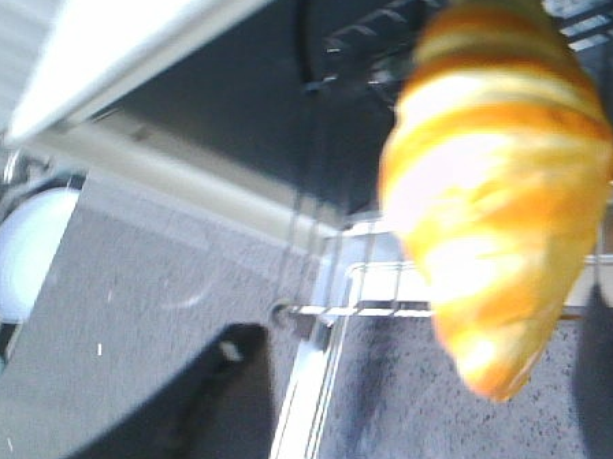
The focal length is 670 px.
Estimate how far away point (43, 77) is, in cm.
28.6
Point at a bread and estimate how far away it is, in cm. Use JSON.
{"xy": [501, 157], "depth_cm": 18.9}
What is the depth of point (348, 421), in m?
0.37
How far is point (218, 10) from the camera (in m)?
0.16
